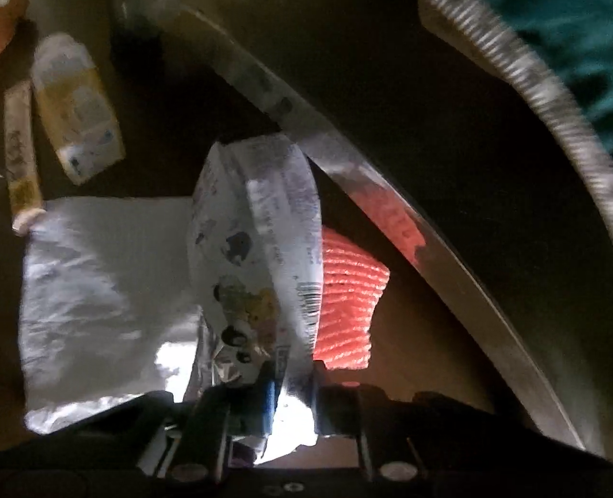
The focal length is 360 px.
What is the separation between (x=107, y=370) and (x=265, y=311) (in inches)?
5.63

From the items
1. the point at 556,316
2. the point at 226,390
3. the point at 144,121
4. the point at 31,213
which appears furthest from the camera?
the point at 144,121

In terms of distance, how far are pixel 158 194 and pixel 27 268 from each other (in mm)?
112

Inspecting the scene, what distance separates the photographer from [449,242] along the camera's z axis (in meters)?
0.17

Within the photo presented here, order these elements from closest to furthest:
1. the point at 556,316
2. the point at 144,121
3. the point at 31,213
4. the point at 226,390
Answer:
the point at 226,390, the point at 556,316, the point at 31,213, the point at 144,121

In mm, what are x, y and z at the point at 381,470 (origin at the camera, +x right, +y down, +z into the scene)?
(13, 38, 52)

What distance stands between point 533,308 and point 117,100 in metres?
0.33

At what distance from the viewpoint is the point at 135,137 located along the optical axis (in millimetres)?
243

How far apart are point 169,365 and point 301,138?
16.3cm

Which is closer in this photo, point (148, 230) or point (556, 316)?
point (556, 316)

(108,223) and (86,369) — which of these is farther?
(108,223)

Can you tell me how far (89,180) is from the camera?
22.6 centimetres

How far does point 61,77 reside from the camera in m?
0.19

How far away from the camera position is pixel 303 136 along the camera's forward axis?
203 millimetres

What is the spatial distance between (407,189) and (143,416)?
15.0cm

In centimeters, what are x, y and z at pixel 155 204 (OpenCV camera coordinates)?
(-10.6, -3.3, 23.5)

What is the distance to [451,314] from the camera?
27.1 centimetres

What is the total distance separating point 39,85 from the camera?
0.18 meters

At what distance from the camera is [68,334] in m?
0.19

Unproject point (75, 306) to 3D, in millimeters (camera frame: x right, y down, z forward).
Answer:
(-154, 35, 199)

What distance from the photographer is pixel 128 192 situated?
0.763 feet

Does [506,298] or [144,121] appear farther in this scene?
[144,121]

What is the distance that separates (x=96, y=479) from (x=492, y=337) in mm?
208
